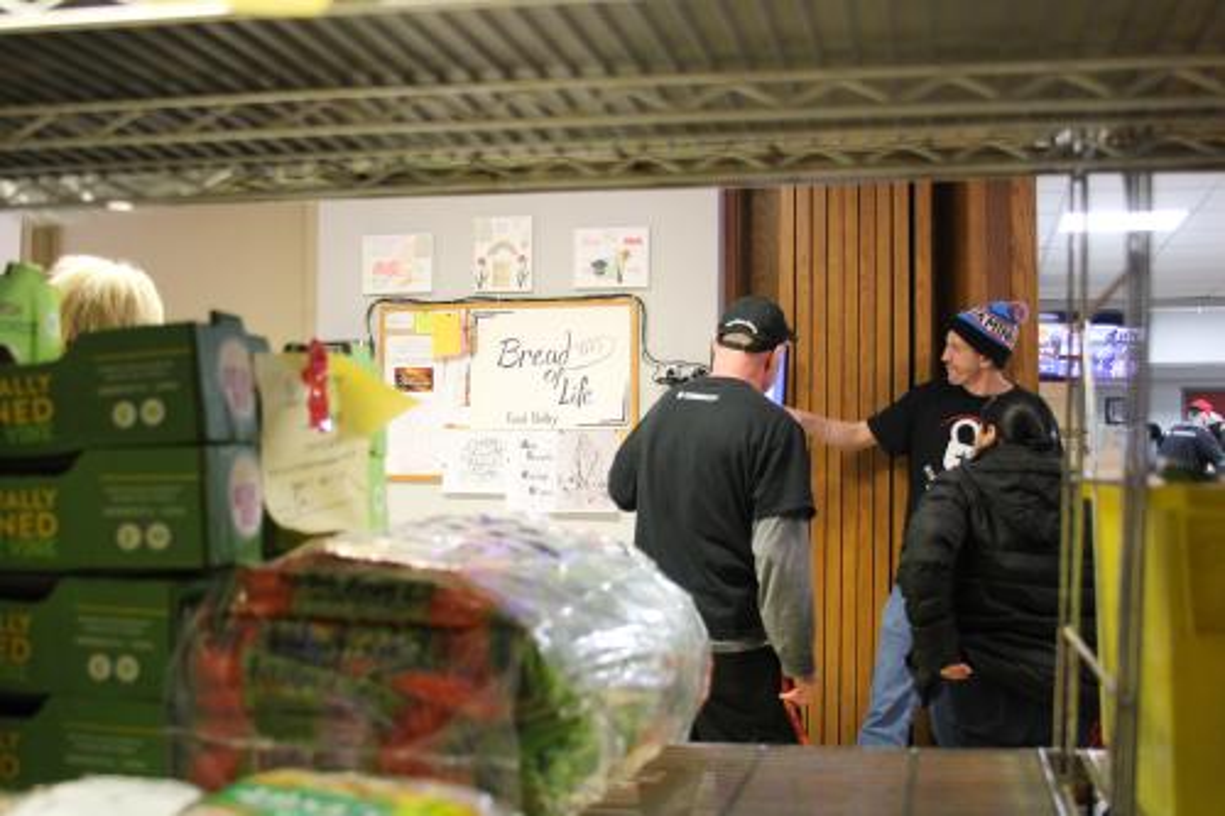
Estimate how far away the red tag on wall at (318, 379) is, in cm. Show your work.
Edges: (313, 339), (318, 431)
Actual span ≈ 10.0 cm
Span in pixels = √((318 − 313)² + (431 − 339)²) = 92 px
Focal length ≈ 1220 px
Distance = focal length × actual span ÷ span in pixels = 1220 × 10.0 ÷ 92 = 132.6 cm
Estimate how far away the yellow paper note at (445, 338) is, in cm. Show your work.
Edges: (447, 310), (447, 359)
Actual span ≈ 18.7 cm
Span in pixels = 359 − 310 = 49 px
Distance = focal length × actual span ÷ span in pixels = 1220 × 18.7 ÷ 49 = 465.6 cm
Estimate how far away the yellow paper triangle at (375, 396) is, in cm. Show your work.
Edges: (331, 402), (415, 402)
Actual span ≈ 9.8 cm
Span in pixels = 415 − 331 = 84 px
Distance = focal length × actual span ÷ span in pixels = 1220 × 9.8 ÷ 84 = 142.3 cm
